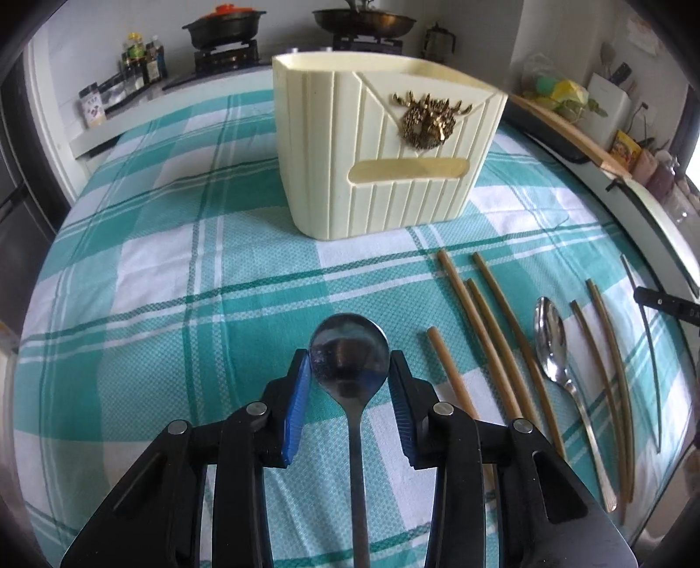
Operator: Range to the cream ribbed holder near 377,174 (centimeters)?
Robot: 16.5 centimetres
Operator: Range to pixel 139,209 (centimeters)?
Robot: 22.1 centimetres
Operator: Range to the brass stag emblem near 429,119 (centimeters)?
Robot: 13.5 centimetres
Operator: Range to pixel 358,155 (centimeters)?
Robot: 14.8 centimetres
Operator: Range to pixel 489,171 (centimeters)?
Robot: 30.2 centimetres
